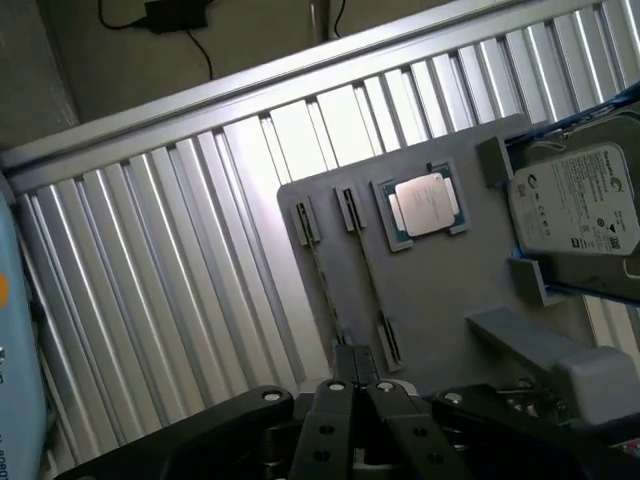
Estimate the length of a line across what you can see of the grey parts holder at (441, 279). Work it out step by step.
Actual span ≈ 16.8 cm
Edge pixels: (312, 307), (514, 247)
Span in pixels = √((514 − 312)² + (307 − 247)²) = 211 px
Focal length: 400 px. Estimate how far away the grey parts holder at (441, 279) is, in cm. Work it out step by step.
Depth = focal length × actual span ÷ span in pixels = 400 × 16.8 ÷ 211 = 31.8 cm
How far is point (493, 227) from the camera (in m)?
0.311
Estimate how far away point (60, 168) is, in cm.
32.3
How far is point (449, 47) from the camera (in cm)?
31.5
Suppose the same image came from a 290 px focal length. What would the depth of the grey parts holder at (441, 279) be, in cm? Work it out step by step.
Depth = focal length × actual span ÷ span in pixels = 290 × 16.8 ÷ 211 = 23.1 cm
